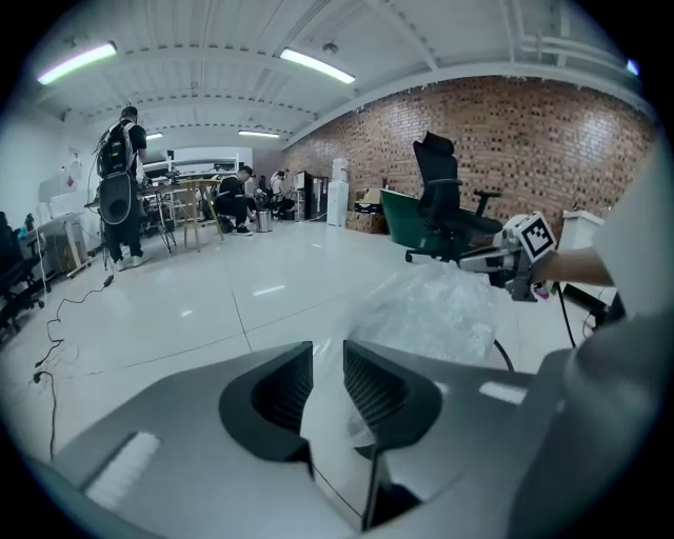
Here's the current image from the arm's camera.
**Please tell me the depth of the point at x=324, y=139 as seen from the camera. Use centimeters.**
319.2 cm.

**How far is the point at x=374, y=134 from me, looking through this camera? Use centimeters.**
225.0 cm.

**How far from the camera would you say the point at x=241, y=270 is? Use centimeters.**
99.2 cm.

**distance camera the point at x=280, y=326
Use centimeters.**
55.1 cm.

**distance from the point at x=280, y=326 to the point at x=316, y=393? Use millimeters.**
278 mm.

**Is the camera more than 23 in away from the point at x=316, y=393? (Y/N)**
N.

